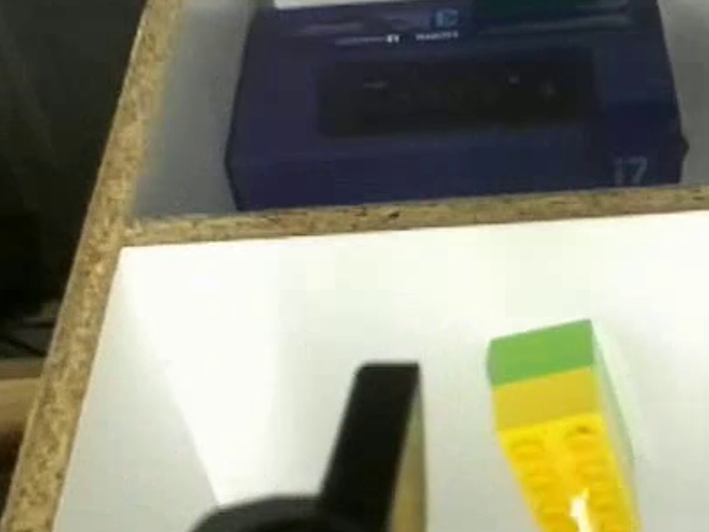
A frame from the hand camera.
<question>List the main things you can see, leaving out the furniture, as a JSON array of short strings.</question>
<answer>["green and yellow toy building bricks", "dark blue box", "black gripper finger"]</answer>
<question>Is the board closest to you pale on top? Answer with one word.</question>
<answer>Yes</answer>
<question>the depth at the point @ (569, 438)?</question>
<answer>14.0 inches</answer>
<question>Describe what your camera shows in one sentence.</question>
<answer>A stack of green and yellow toy bricks sits on a white board with bare chipboard edges, beside a black gripper finger, with a dark blue box marked i7 behind.</answer>
